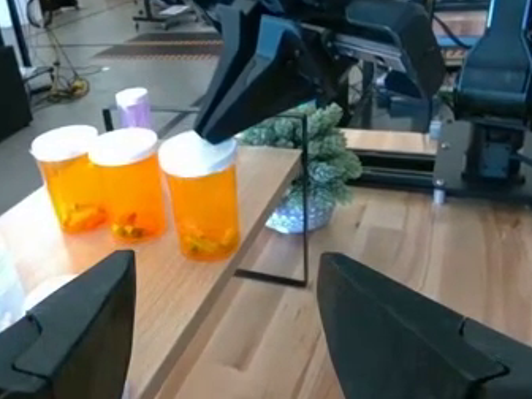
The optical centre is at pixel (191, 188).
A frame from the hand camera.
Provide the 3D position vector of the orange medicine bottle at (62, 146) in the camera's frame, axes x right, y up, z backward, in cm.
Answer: (-8.5, 2.8, -34.1)
